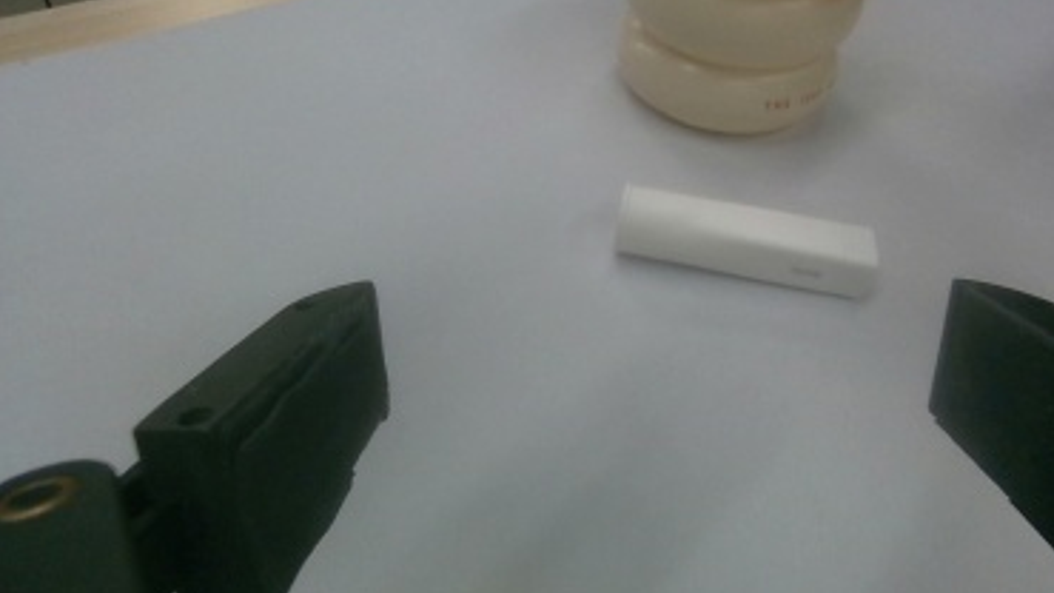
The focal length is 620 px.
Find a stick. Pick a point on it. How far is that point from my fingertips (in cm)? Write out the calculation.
Where the fingertips would meet: pixel (651, 309), depth ≈ 11.4 cm
Stick: pixel (744, 238), depth ≈ 20.9 cm
Forward = object depth − fingertip depth = 20.9 − 11.4 = 9.5 cm
Right of the fingertips ≈ 4.0 cm
Down from the fingertips ≈ -1.8 cm
Distance = √(forward² + right² + down²) = √(9.5² + 4.0² + (-1.8)²) = 10.5 cm
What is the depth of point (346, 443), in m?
0.078
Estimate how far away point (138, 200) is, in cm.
22.5
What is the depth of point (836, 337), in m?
0.207
